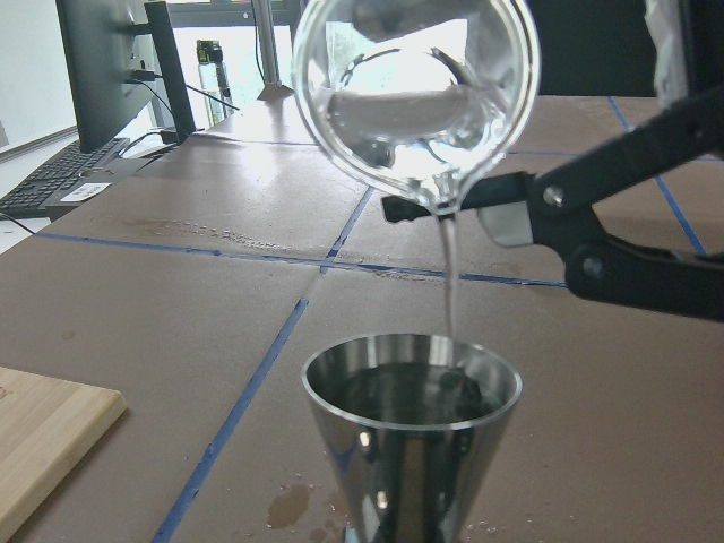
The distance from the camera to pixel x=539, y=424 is 38 cm.
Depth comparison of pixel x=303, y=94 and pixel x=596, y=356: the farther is pixel x=596, y=356.
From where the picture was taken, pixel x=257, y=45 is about 122 cm away.
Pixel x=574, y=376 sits 42 cm from the camera.
